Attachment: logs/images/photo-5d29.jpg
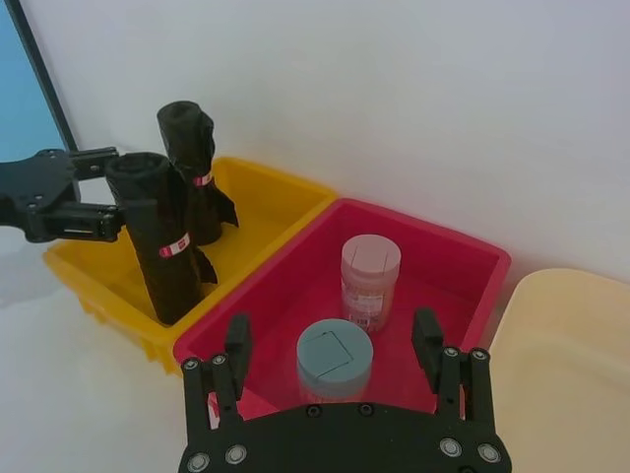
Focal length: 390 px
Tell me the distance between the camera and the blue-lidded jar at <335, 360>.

24.3 cm

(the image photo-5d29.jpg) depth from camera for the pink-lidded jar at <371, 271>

31.0 cm

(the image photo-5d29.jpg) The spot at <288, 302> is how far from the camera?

37.4 cm

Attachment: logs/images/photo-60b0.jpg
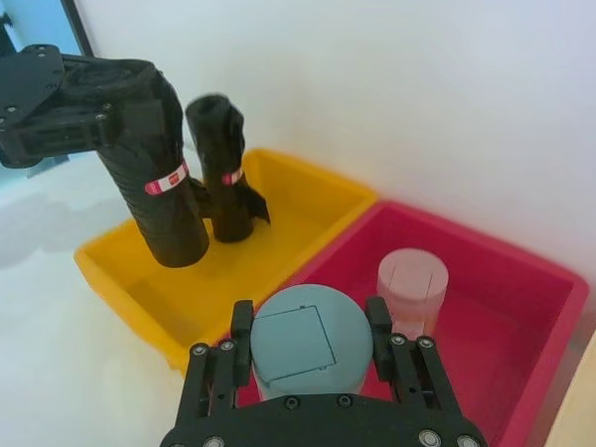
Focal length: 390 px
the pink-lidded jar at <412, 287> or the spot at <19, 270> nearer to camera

the pink-lidded jar at <412, 287>

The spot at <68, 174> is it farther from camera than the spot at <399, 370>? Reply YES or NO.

YES

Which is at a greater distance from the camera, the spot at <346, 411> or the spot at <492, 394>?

the spot at <492, 394>

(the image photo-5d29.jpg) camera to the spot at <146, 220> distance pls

28.4 cm

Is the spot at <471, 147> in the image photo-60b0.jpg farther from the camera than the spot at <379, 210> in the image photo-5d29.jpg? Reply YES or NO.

NO

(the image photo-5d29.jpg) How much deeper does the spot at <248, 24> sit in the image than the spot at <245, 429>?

29.1 cm

